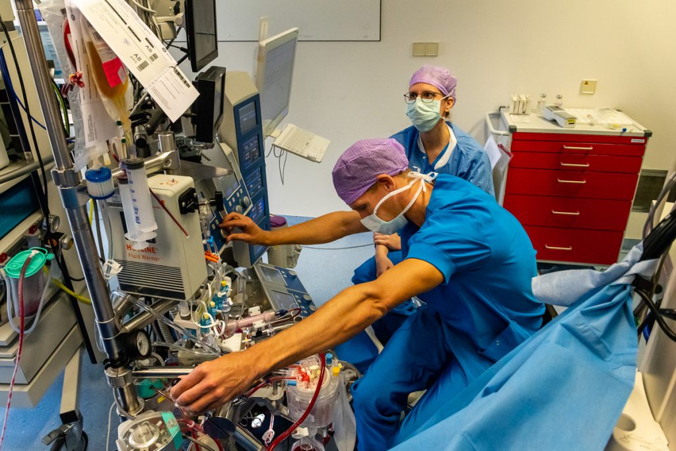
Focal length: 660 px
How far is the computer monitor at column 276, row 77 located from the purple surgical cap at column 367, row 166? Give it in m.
0.72
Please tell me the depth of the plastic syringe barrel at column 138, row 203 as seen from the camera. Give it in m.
1.25
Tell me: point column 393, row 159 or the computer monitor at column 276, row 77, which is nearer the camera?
point column 393, row 159
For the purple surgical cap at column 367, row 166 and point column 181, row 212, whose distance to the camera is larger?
purple surgical cap at column 367, row 166
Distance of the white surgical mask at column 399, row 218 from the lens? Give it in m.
1.60
